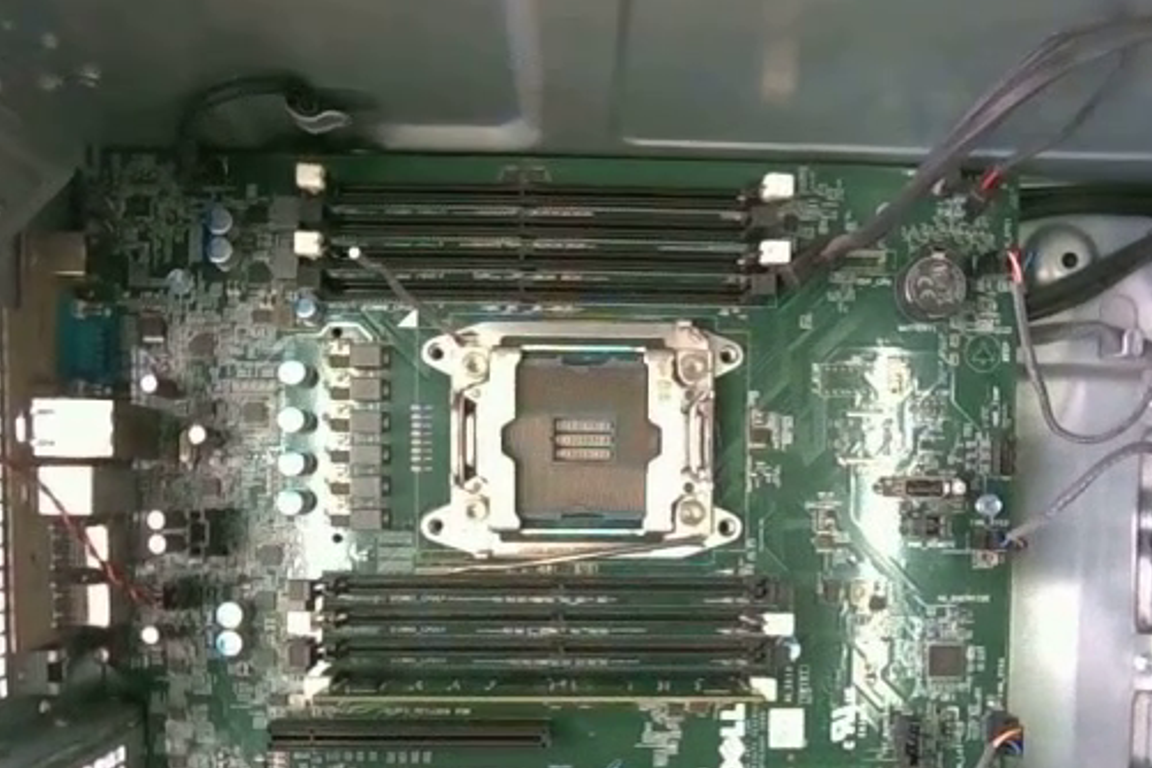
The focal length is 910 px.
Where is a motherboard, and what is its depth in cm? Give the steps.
Pixel: (543, 509)
Edge pixels: (136, 579), (1006, 587)
Span in pixels = √((1006 - 136)² + (587 - 579)²) = 870 px
Real span ≈ 28.6 cm
Depth = focal length × real span / span in pixels = 910 × 28.6 / 870 = 29.9 cm
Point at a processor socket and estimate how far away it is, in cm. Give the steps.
Pixel: (582, 419)
Edge pixels: (451, 439), (711, 439)
Span in pixels = 711 - 451 = 260 px
Real span ≈ 8.3 cm
Depth = focal length × real span / span in pixels = 910 × 8.3 / 260 = 29.1 cm
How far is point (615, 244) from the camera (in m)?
0.293
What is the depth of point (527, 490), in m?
0.293
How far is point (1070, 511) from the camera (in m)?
0.314
